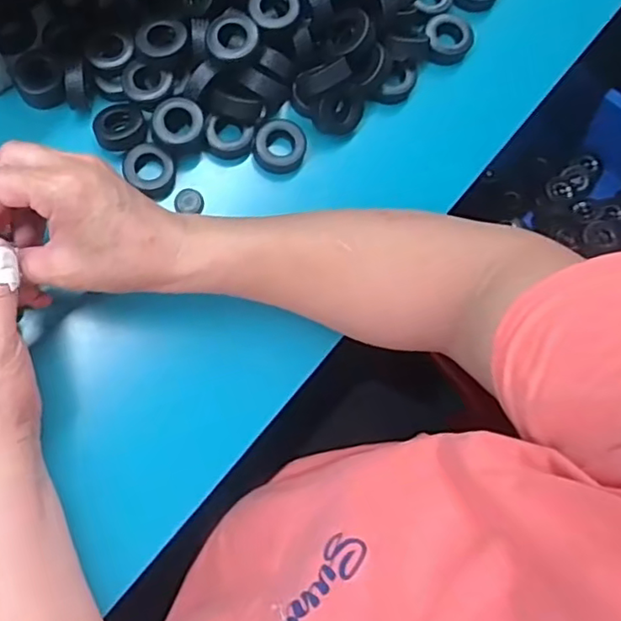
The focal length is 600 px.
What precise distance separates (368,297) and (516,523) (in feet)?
0.481

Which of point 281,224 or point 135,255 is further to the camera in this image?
point 281,224

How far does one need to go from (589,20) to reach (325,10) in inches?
11.53

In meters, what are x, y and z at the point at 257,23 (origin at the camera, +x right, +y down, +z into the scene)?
(-0.037, -0.206, 0.403)

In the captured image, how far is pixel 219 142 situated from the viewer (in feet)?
1.388

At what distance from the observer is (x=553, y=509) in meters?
0.265

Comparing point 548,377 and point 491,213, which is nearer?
point 548,377

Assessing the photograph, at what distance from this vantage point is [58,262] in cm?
31.7

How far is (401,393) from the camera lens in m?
0.535

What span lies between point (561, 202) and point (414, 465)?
560 millimetres

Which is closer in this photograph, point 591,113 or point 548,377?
point 548,377

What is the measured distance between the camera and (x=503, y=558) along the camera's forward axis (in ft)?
0.861

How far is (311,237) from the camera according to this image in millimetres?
360

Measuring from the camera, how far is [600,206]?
81.9 centimetres

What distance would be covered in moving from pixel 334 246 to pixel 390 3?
20.5 centimetres

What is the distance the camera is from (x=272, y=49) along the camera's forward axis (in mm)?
414

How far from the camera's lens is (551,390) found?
31.8 cm

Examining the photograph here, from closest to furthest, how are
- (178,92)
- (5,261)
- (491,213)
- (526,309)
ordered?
(5,261) → (526,309) → (178,92) → (491,213)

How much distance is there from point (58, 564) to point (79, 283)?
15.2cm

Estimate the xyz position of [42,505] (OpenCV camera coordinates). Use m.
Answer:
(-0.152, 0.107, 0.338)

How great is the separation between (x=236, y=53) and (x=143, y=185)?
0.374 feet

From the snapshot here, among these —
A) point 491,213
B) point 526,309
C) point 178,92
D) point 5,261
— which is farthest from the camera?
point 491,213

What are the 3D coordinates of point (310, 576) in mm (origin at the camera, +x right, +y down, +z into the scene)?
(-5, 119, 315)
